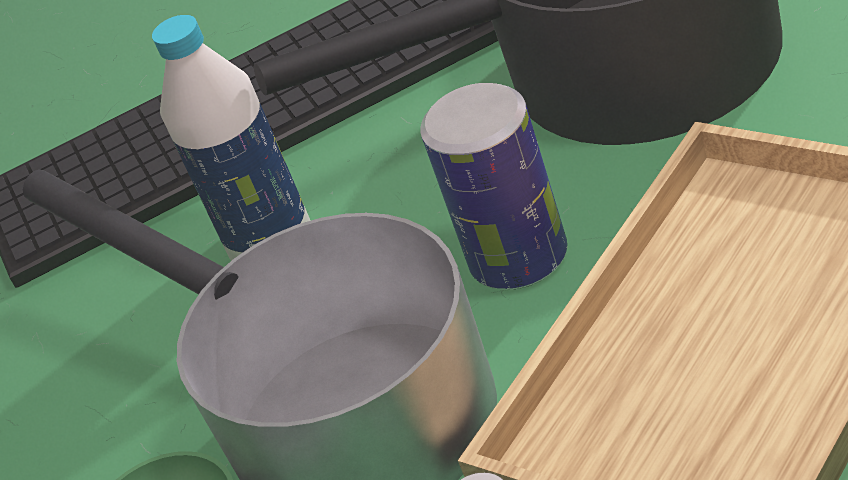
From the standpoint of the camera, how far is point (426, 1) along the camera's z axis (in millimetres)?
1335

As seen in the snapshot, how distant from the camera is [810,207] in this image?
1064mm

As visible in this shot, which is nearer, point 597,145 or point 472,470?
point 472,470

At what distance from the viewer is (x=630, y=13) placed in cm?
108.8

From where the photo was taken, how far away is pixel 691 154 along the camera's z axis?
1.107 meters

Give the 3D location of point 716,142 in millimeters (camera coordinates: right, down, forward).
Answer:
(190, -63, 1111)

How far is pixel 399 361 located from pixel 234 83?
210 mm

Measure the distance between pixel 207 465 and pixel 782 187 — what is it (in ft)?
1.310

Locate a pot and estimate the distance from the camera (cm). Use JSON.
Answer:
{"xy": [318, 343], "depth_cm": 109.5}

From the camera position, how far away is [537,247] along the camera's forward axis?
1066 mm

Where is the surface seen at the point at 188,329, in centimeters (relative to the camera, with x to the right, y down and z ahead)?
(-13.8, 5.3, 100.4)

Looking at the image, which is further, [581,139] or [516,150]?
[581,139]

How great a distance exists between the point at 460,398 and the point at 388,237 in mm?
124

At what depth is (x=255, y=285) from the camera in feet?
3.444

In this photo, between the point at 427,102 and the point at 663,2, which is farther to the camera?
the point at 427,102

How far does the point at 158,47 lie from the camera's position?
108.1cm

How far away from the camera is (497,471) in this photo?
945 mm

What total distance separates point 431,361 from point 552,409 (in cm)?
10.5
